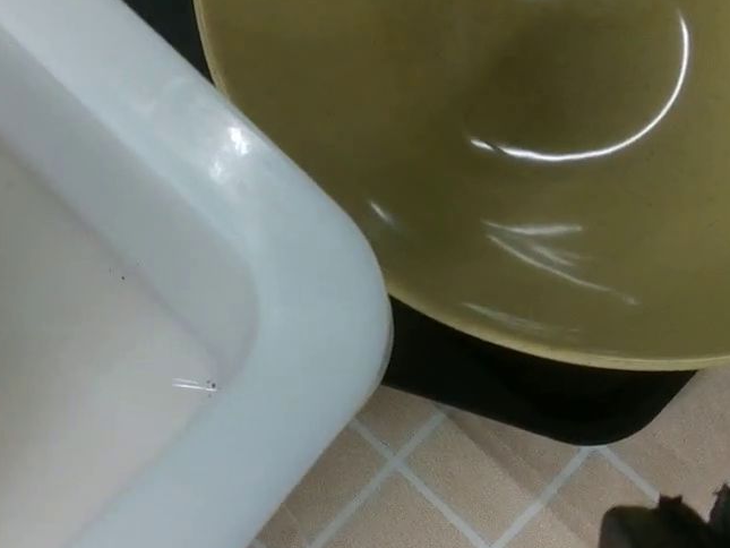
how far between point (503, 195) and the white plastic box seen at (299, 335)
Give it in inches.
Around 6.1 in
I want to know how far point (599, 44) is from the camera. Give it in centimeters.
Around 33.8 cm
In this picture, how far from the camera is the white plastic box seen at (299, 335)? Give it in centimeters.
Around 17.8 cm
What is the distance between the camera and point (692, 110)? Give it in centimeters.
Around 32.6 cm
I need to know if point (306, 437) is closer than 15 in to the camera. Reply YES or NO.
YES
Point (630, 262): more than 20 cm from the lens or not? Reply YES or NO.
YES
